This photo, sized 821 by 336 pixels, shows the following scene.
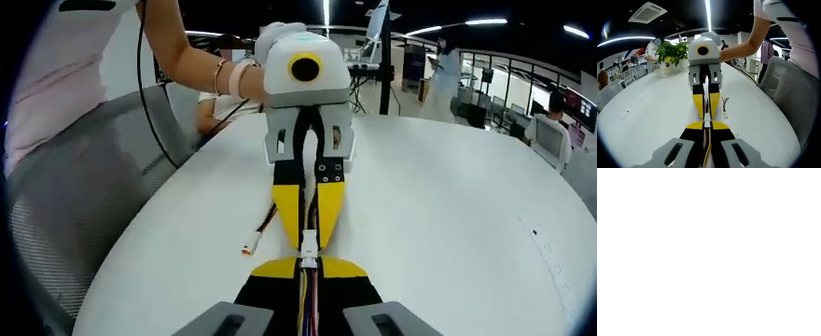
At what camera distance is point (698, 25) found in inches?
141.59

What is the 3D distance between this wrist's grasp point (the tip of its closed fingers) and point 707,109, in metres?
0.04

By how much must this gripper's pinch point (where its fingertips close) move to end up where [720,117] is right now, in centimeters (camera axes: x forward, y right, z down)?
(5.3, 3.4, 2.6)

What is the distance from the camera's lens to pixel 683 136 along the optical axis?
6.2 cm

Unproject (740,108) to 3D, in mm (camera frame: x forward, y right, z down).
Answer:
(199, 97, 61)

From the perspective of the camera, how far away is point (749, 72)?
3.40 m

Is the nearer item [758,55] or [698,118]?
[698,118]

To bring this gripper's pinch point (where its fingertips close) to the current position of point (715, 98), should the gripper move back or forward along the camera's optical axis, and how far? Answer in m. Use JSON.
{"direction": "forward", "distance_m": 0.019}

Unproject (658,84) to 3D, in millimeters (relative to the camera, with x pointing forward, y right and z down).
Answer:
(426, -345, -22)

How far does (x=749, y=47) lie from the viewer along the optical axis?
11.15 inches

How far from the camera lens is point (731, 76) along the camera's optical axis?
1.530 feet

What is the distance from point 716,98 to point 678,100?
166mm

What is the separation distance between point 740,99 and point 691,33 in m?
6.43

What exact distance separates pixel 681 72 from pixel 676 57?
154 millimetres

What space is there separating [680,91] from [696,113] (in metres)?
0.16

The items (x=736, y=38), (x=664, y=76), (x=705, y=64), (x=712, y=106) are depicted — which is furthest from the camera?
(x=736, y=38)

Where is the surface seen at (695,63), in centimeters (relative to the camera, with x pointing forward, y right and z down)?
(17.9, -3.3, -6.1)

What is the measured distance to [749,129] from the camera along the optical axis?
5.08 inches

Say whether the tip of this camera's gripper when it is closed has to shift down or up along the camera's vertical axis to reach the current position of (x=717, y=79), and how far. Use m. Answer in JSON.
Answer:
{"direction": "up", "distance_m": 0.068}

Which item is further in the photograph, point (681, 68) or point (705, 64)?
point (681, 68)

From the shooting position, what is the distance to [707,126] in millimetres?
112

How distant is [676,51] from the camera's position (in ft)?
1.80

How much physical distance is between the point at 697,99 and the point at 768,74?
338mm

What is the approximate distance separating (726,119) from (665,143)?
157 millimetres

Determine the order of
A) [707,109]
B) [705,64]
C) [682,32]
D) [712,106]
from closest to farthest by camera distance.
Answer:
[712,106], [707,109], [705,64], [682,32]

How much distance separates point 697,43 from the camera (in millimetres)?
139
